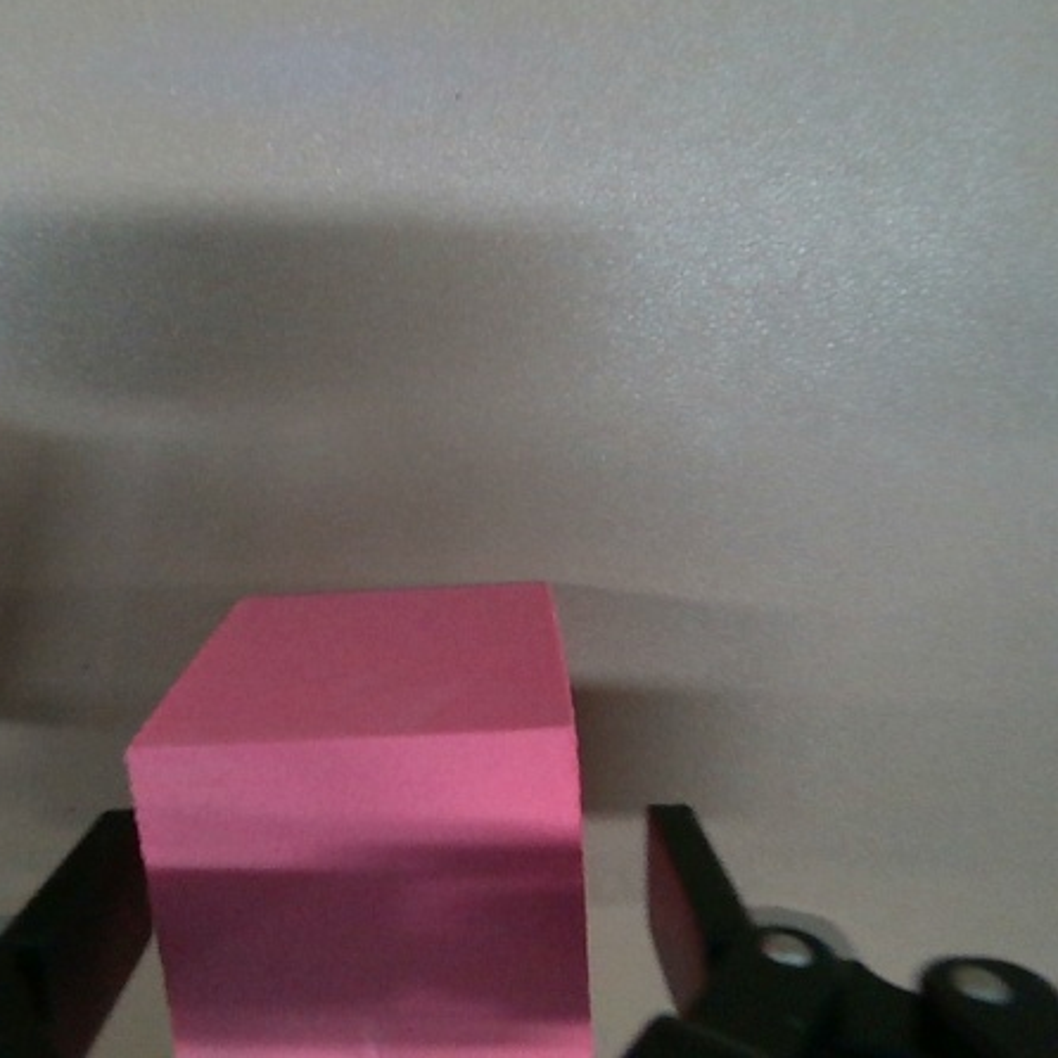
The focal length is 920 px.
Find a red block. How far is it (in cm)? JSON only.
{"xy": [352, 774], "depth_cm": 12.1}
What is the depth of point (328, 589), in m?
0.177
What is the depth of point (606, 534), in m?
0.173
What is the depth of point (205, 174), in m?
0.161
